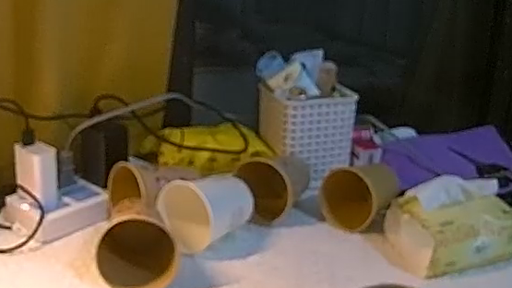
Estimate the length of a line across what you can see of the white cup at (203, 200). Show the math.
True span ≈ 6.0 cm
Endpoints: (191, 180), (224, 233)
Span in pixels = √((224 - 191)² + (233 - 180)²) = 62 px
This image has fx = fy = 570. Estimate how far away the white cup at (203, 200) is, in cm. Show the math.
Depth = focal length × true span / span in pixels = 570 × 6.0 / 62 = 55.2 cm
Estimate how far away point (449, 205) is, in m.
0.521
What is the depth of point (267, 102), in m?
0.681
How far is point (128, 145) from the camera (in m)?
0.611
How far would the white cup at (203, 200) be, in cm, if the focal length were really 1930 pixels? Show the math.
Depth = focal length × true span / span in pixels = 1930 × 6.0 / 62 = 186.8 cm
